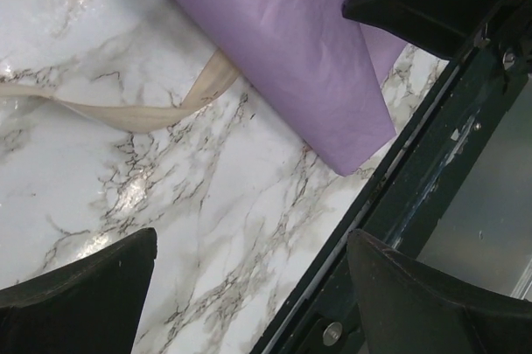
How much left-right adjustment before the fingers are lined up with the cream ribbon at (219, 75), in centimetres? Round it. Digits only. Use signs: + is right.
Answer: -3
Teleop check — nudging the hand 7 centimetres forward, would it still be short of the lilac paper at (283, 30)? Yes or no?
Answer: Yes
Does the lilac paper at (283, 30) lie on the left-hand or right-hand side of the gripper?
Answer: right
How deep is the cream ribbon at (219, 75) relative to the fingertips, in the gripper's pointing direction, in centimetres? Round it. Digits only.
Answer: 15
